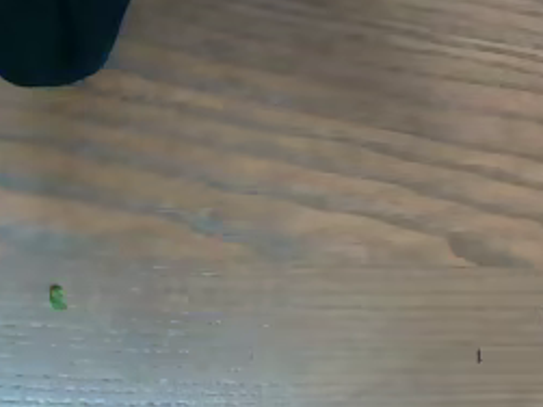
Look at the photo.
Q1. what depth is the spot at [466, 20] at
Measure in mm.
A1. The distance between the lens and the spot at [466, 20] is 289 millimeters.

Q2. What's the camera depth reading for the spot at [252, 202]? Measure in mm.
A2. In this image, the depth of the spot at [252, 202] is roughly 264 millimeters.

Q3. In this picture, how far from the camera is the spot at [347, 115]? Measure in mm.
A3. By my estimate, the spot at [347, 115] is 275 millimeters from the camera.

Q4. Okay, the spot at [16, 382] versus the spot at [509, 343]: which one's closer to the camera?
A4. Comparing the spot at [16, 382] and the spot at [509, 343], the smaller distance from the camera belongs to the spot at [16, 382].

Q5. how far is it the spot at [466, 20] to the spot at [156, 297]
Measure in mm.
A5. The segment joining the spot at [466, 20] and the spot at [156, 297] has a length of 168 millimeters.

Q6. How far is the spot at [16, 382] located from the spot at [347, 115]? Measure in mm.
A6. The Euclidean distance from the spot at [16, 382] to the spot at [347, 115] measures 154 millimeters.

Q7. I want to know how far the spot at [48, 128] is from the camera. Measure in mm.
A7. The spot at [48, 128] is at a depth of 249 millimeters.

